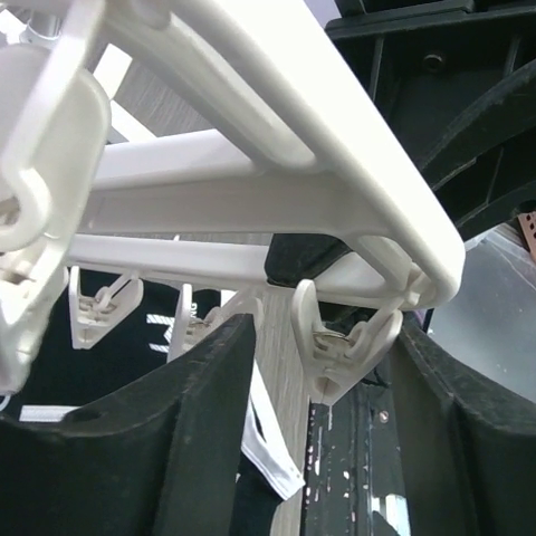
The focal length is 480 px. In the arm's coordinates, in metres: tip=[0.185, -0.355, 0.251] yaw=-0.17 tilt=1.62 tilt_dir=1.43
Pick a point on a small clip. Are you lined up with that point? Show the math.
Small clip: pixel (341, 356)
Going straight down, the gripper lands at: (317, 328)
Offset right in the picture ≈ 0.004 m
Offset up in the picture ≈ -0.011 m
Picture right, in the arm's axes = (cos(yaw), sin(yaw)) = (cos(-0.17), sin(-0.17)) = (0.986, -0.169)
Picture up, in the arm's axes = (-sin(yaw), cos(yaw)) = (0.169, 0.986)
Move = offset right * picture right + offset up * picture up = 0.004 * (0.986, -0.169) + (-0.011) * (0.169, 0.986) = (0.002, -0.012) m
New position = tip + move = (0.185, -0.355) + (0.002, -0.012) = (0.187, -0.367) m
Distance to move = sqrt(0.002^2 + (-0.012)^2) = 0.012 m
Lined up (within 0.02 m)? 0.012 < 0.02, so yes
